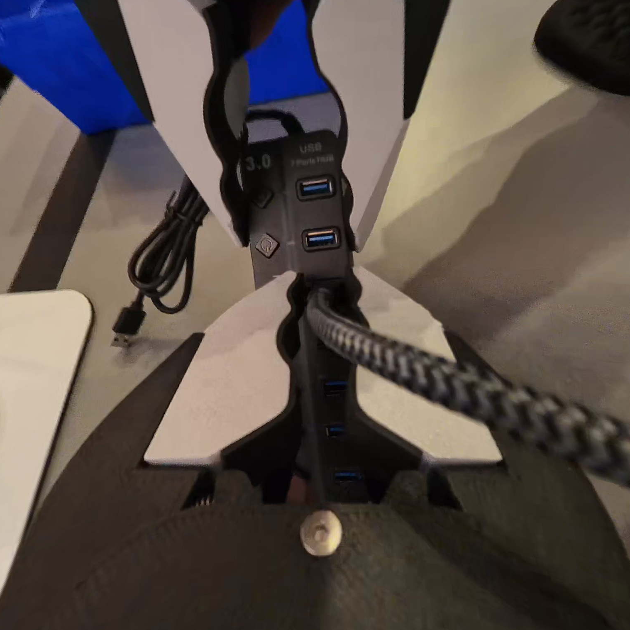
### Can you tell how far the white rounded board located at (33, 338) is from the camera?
~25.6 cm

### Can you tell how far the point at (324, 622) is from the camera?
~4.3 cm

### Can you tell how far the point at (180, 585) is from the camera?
~4.6 cm

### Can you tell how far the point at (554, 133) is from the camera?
~23.4 cm

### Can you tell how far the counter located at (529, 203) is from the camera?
~21.9 cm

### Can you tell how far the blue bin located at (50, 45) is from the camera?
~25.6 cm

